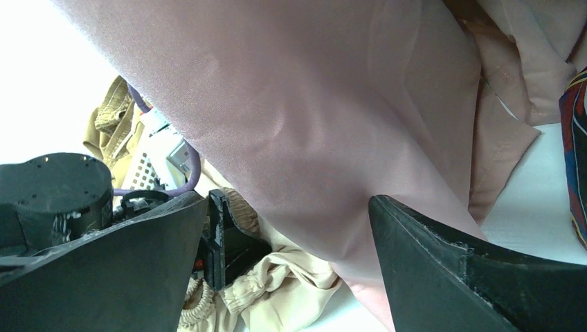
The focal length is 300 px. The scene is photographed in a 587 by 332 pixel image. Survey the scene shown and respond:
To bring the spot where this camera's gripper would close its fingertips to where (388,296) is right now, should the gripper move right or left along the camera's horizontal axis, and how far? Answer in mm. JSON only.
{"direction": "right", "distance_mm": 43}

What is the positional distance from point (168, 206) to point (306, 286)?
0.214 metres

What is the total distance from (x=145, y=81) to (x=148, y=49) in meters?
0.011

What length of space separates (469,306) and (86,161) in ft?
0.796

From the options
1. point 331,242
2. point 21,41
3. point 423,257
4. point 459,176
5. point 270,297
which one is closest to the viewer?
point 423,257

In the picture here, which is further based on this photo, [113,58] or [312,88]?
[312,88]

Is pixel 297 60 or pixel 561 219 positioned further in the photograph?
pixel 561 219

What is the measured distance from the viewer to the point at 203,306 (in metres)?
0.323

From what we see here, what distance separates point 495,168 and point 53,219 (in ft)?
1.119

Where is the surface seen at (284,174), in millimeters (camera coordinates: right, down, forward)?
(-3, 4, 131)

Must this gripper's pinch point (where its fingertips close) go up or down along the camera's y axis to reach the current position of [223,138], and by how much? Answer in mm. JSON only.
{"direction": "up", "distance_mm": 29}

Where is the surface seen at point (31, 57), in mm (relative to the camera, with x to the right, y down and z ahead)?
(-615, -255, 699)

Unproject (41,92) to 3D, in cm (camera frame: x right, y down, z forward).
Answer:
(-59.8, -17.3, 70.6)

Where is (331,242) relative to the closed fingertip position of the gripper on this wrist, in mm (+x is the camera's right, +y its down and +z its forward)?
(24, 23, 9)

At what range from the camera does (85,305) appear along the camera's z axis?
63 millimetres

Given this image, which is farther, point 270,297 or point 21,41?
point 21,41

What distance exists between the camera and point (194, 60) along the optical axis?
0.350 feet

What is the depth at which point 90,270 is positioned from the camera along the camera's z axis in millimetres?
64

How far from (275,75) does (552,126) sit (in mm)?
272

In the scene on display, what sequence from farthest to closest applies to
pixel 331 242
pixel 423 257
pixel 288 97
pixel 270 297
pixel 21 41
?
pixel 21 41
pixel 270 297
pixel 331 242
pixel 288 97
pixel 423 257

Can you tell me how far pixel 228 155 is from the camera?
123mm

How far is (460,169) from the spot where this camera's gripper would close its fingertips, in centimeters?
18.2

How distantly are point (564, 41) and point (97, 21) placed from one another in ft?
1.016

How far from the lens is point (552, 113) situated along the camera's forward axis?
248 mm

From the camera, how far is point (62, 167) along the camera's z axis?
8.07 inches

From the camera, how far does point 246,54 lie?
11.2 centimetres

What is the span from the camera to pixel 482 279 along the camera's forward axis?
0.064 meters
